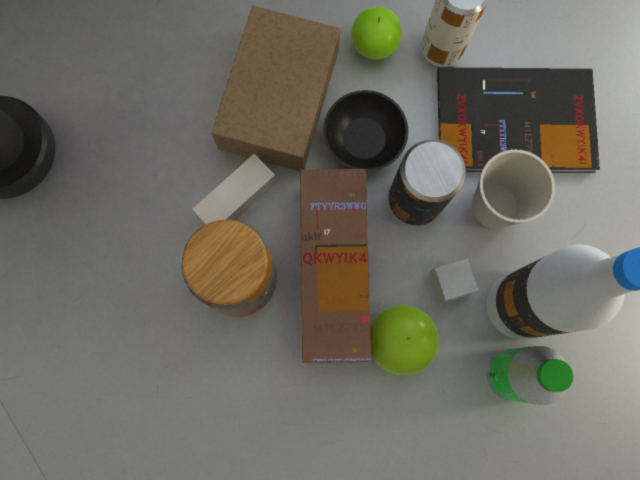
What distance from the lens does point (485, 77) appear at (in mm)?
829

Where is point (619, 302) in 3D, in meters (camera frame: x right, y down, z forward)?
(0.252, 0.053, 0.578)

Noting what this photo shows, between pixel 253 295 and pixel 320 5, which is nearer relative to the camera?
pixel 253 295

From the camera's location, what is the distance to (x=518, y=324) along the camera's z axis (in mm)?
704

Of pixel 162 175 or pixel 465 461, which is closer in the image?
pixel 465 461

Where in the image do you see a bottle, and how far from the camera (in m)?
(529, 375), 0.657 m

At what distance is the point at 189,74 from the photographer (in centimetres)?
83.9

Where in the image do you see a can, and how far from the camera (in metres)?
(426, 182), 0.691 metres

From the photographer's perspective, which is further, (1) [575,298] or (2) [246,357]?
(2) [246,357]

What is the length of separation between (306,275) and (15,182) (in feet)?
1.145

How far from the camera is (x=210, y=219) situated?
2.521 feet

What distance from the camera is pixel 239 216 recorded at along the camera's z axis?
0.804 metres

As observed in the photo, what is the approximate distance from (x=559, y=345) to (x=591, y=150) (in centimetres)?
23.3

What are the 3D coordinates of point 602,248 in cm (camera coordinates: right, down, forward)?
(33.1, 1.0, 80.5)

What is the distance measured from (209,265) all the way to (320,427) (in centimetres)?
23.4

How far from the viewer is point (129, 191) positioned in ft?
2.661

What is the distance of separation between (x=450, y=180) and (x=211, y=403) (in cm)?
35.8

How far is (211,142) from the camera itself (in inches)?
32.42

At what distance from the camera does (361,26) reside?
799mm
